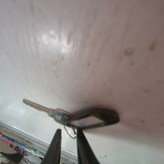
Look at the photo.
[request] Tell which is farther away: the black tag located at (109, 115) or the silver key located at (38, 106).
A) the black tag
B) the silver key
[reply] B
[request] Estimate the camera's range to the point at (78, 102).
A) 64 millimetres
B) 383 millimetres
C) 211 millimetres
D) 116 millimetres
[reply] A
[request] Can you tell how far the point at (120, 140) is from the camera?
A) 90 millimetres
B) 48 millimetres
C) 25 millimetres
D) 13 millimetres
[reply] A
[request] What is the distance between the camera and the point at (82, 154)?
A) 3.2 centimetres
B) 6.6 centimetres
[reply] B
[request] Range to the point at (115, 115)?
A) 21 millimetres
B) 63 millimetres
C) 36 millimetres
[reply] B
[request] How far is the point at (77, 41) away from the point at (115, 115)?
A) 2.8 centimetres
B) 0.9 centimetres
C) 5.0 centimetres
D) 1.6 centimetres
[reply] C
